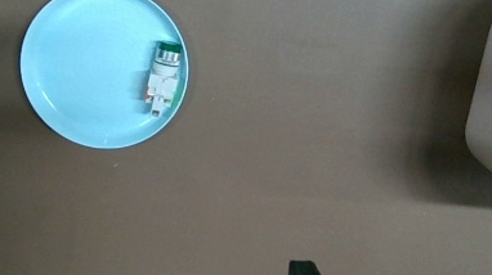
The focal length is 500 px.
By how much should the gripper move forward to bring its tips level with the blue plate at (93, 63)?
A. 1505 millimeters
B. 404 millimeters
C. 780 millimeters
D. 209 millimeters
B

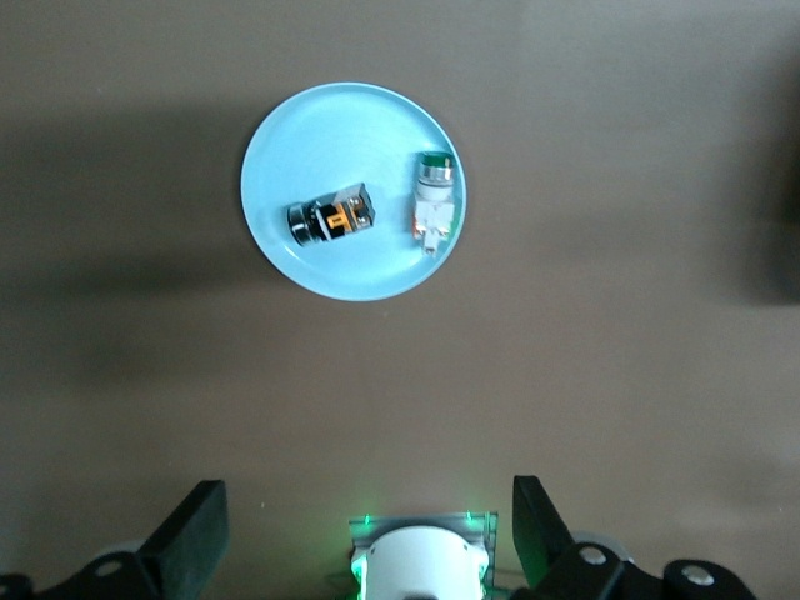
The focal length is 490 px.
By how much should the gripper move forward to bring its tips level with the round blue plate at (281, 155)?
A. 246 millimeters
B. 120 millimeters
A

